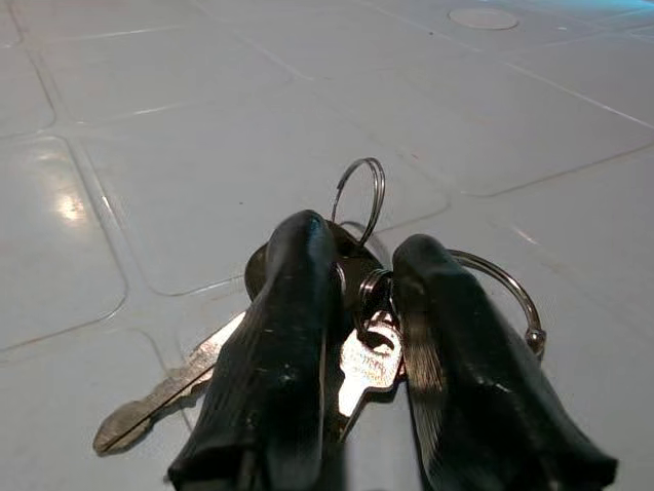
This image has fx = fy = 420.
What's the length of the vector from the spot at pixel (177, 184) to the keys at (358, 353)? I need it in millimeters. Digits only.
96
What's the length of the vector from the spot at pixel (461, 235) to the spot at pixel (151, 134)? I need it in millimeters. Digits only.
134
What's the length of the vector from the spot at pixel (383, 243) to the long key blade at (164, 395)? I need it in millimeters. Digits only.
74
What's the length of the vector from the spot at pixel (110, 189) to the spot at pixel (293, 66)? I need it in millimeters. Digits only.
131
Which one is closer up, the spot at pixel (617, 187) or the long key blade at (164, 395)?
long key blade at (164, 395)
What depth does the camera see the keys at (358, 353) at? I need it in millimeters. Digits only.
99
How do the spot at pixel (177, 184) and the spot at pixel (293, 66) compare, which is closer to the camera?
spot at pixel (177, 184)
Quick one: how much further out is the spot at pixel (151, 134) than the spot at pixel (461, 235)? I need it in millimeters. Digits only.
40
